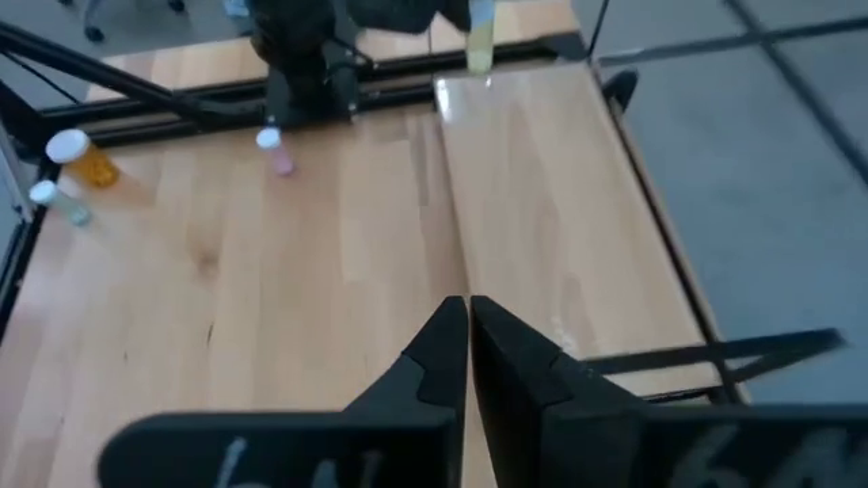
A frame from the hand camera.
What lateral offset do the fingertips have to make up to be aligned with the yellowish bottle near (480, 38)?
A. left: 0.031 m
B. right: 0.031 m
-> B. right: 0.031 m
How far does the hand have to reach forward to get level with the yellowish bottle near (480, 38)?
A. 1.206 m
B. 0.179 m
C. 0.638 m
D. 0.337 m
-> D. 0.337 m
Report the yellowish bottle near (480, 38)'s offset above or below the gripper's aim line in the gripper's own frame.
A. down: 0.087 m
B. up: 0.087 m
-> B. up: 0.087 m
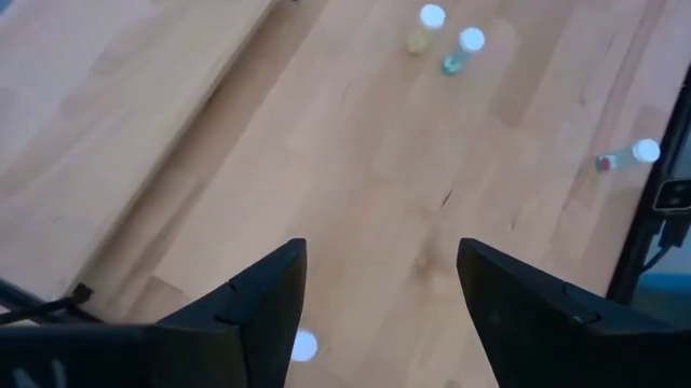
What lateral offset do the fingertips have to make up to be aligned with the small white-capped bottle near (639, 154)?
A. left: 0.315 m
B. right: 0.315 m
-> B. right: 0.315 m
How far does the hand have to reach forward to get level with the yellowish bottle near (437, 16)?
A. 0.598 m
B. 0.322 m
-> B. 0.322 m
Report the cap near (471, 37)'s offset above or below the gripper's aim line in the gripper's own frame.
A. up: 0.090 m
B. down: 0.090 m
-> A. up: 0.090 m
